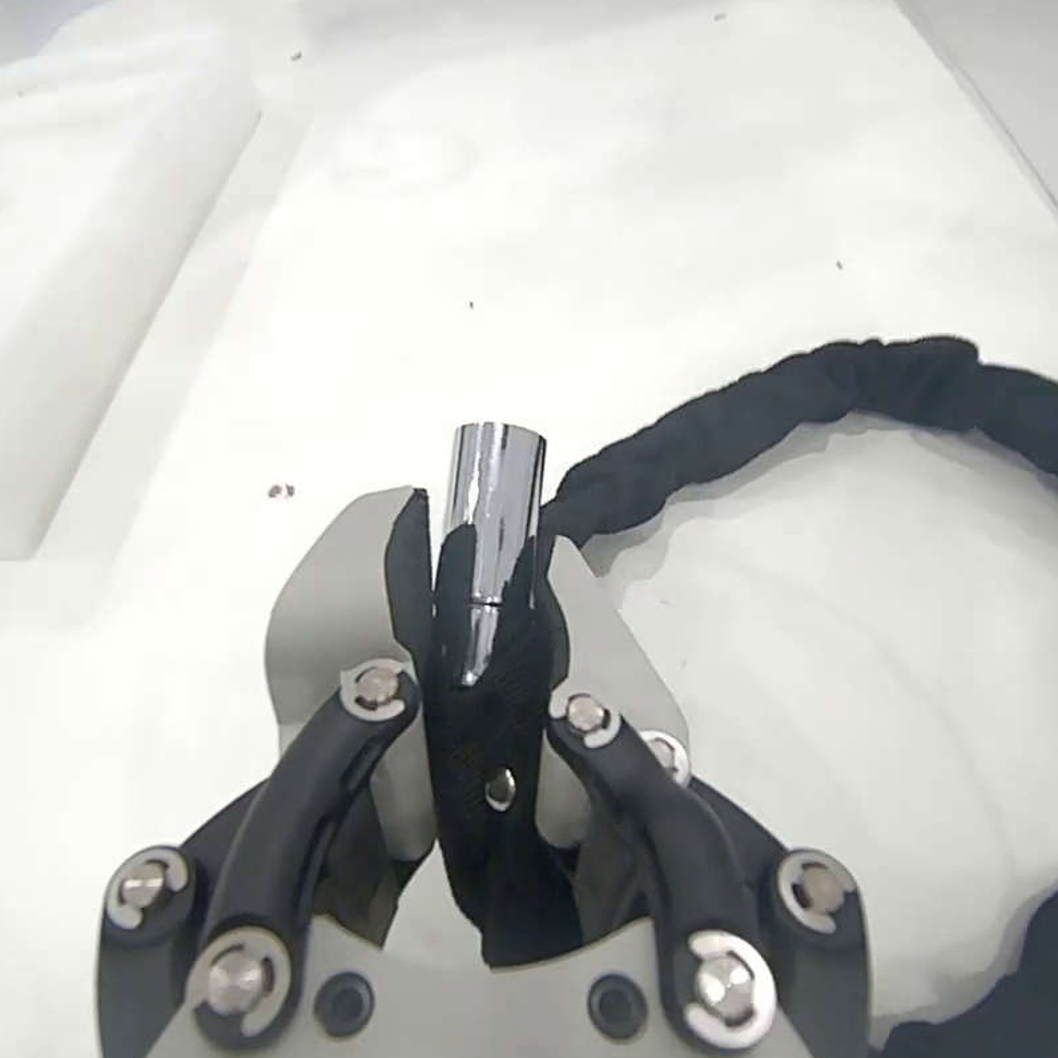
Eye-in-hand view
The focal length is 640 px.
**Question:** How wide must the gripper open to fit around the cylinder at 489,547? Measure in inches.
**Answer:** 0.7 inches

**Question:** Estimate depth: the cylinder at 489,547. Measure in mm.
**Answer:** 120 millimetres

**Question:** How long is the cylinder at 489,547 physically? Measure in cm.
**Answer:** 5.1 centimetres

